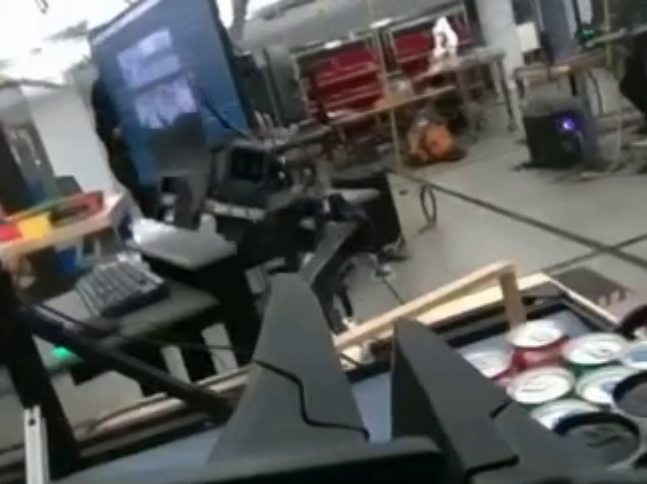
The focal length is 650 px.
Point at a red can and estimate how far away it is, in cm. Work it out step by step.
Pixel: (537, 340)
Endpoints: (513, 348), (564, 338)
Span in the image = sqrt((564 - 513)**2 + (348 - 338)**2) = 52 px
Real span ~ 4.7 cm
Depth = focal length * real span / span in the image = 650 * 4.7 / 52 = 58.8 cm
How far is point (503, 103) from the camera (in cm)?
522.5
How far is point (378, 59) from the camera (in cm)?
505.1
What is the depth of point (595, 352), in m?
0.538
